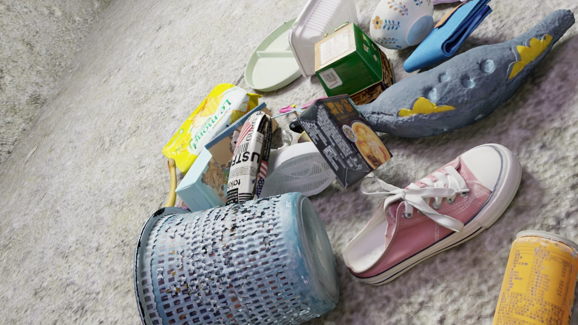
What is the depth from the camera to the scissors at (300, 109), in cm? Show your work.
Edges: (271, 117), (328, 97)
Real size across the line of sight ≈ 11.4 cm
Size in pixels = √((328 - 271)² + (117 - 97)²) = 60 px
Focal length ≈ 410 px
Depth = focal length · real size / size in pixels = 410 · 11.4 / 60 = 77.9 cm
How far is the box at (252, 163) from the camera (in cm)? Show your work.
Edges: (259, 111), (242, 202)
Real size across the line of sight ≈ 14.2 cm
Size in pixels = √((259 - 242)² + (202 - 111)²) = 93 px
Depth = focal length · real size / size in pixels = 410 · 14.2 / 93 = 62.6 cm
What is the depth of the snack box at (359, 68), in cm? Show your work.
Edges: (328, 35), (374, 100)
Real size across the line of sight ≈ 13.7 cm
Size in pixels = √((374 - 328)² + (100 - 35)²) = 80 px
Depth = focal length · real size / size in pixels = 410 · 13.7 / 80 = 70.2 cm
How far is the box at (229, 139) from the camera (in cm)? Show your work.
Edges: (213, 157), (271, 113)
Real size across the line of sight ≈ 13.7 cm
Size in pixels = √((271 - 213)² + (157 - 113)²) = 73 px
Depth = focal length · real size / size in pixels = 410 · 13.7 / 73 = 76.9 cm
